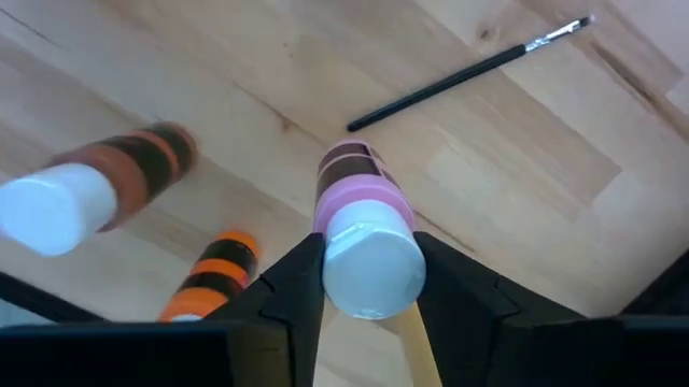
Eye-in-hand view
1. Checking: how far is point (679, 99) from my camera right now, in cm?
Roughly 20.3 centimetres from the viewpoint.
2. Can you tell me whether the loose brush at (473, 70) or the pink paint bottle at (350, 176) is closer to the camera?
The pink paint bottle, by the look of it.
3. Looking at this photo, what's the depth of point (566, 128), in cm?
Approximately 20.6 centimetres.
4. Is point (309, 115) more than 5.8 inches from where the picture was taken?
yes
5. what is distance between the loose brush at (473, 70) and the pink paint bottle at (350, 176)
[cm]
About 11.3 centimetres.
